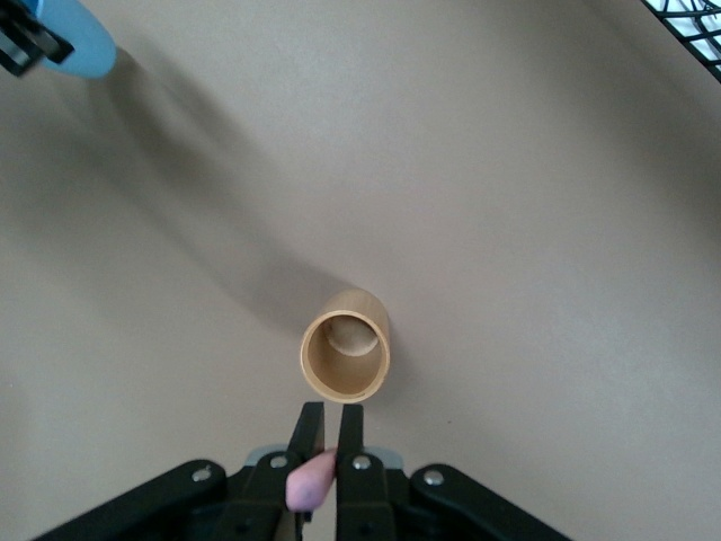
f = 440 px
How far away does the blue cup at [81, 40] sit from the point where this was shot in centimetres?

38.3 cm, roughly.

How far away does the point at [517, 263] sit from the point where this was shot in centimetres?

48.5 cm, roughly.

How far away does the upright brown cup at [346, 344] sit from the point where this was shot in centimetres?

48.7 cm, roughly.

How far away does the point at [678, 249] sit from the point where this was shot in centimetres?

47.7 cm, roughly.

How far away does the chopstick at [310, 479] sit from the point where this was shot in centimetres?

11.1 cm, roughly.

How far away does the point at [372, 132] sit from the point where this was shot in centimetres?

47.3 cm, roughly.

Can you tell how far the point at [471, 113] is from the camera in centimetres?

46.7 cm from the camera.

Based on this photo, what's the distance between the blue cup at [81, 40] and the point at [517, 263] in centimetres?

approx 47.6 cm

